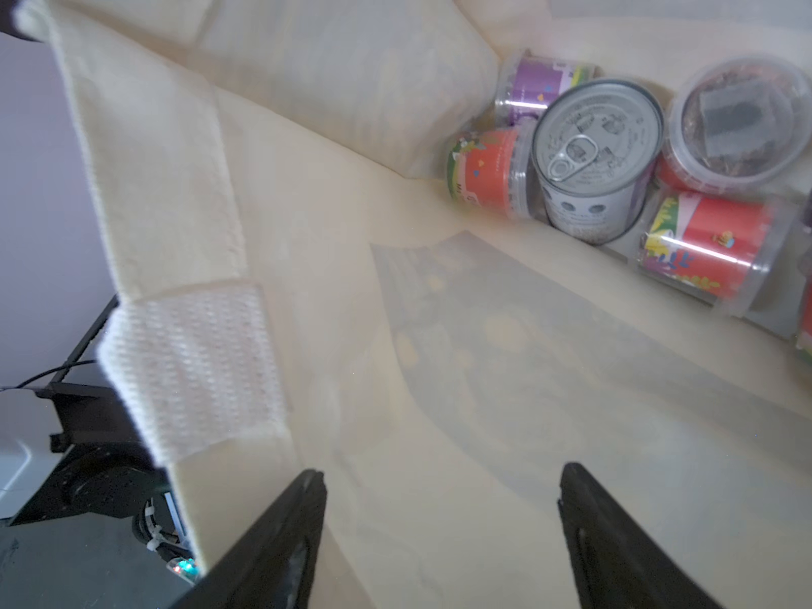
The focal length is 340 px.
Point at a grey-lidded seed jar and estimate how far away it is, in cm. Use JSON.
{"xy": [598, 142], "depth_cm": 21.6}
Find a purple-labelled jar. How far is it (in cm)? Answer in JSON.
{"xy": [533, 79], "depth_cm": 25.5}
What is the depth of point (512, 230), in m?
0.284
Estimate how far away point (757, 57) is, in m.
0.182
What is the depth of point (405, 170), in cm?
26.6
